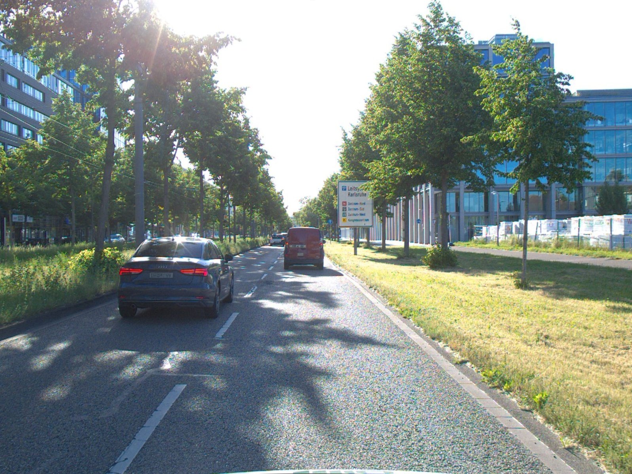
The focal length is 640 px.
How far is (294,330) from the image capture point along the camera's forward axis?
9866 mm

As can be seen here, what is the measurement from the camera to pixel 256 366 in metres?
7.36

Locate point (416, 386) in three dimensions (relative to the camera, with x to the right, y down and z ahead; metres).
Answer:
(1.02, 1.44, 6.48)

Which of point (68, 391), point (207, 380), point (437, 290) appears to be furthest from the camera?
point (437, 290)

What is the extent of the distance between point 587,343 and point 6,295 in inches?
358

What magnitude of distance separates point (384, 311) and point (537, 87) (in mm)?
9422

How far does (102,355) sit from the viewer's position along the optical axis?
780 cm

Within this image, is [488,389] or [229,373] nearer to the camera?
[488,389]

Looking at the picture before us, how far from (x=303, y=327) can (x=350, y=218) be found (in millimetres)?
32781

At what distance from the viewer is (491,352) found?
761 cm

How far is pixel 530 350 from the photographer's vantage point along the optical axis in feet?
25.3

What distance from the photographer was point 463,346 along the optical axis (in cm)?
801

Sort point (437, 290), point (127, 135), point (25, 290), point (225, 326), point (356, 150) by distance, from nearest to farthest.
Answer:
point (225, 326) < point (25, 290) < point (437, 290) < point (127, 135) < point (356, 150)

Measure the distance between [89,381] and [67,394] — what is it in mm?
495

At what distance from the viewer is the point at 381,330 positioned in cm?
1001

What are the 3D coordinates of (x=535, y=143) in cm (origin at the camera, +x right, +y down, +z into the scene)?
(575, -233, 1677)

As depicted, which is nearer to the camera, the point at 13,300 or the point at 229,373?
the point at 229,373

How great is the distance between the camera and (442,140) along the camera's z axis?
25487 mm

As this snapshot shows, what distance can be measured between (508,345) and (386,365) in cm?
176

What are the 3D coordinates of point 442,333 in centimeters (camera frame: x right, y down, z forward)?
(178, 131, 906)

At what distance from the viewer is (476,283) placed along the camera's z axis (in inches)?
742

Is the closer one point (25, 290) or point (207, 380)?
point (207, 380)

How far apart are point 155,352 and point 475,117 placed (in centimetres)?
2055
